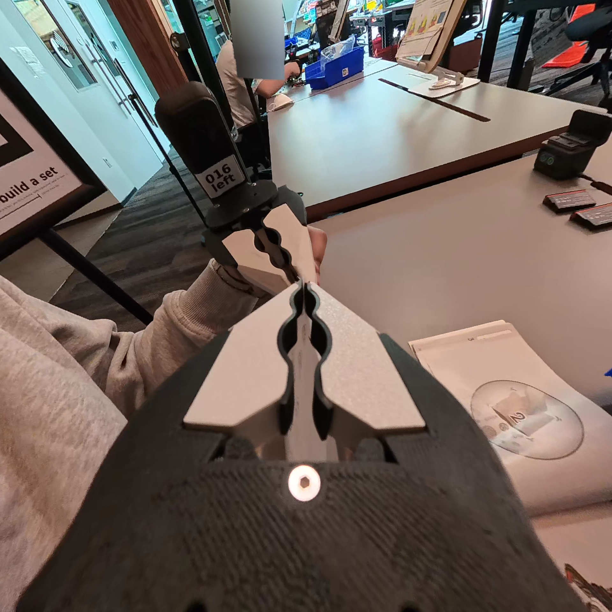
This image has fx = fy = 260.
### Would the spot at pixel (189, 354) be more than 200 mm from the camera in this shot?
Yep.

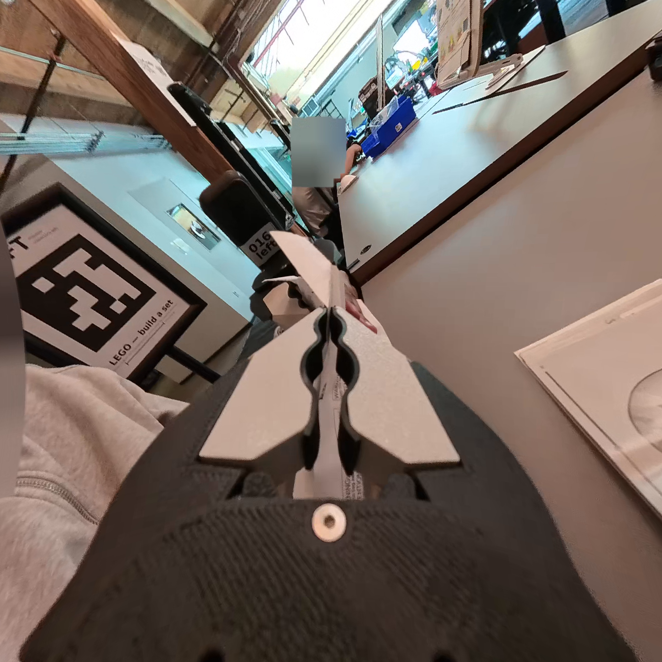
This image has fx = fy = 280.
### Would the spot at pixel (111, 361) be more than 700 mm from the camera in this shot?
Nope.

